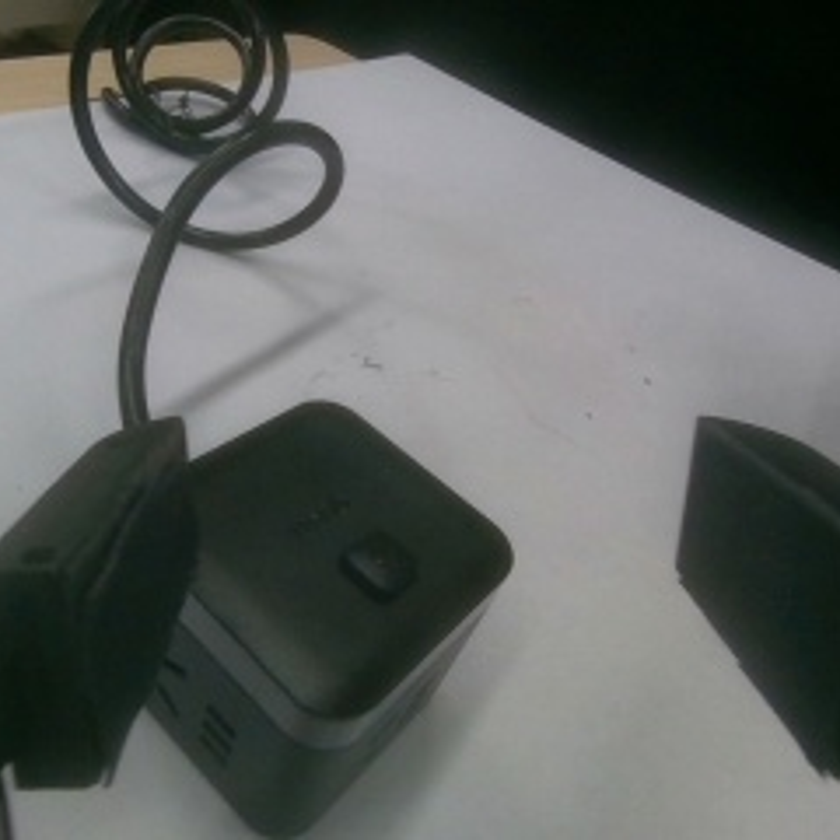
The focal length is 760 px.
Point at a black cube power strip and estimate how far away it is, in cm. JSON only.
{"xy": [355, 565], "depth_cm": 14.0}
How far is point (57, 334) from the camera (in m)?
0.252
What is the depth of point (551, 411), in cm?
29.1
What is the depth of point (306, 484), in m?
0.154
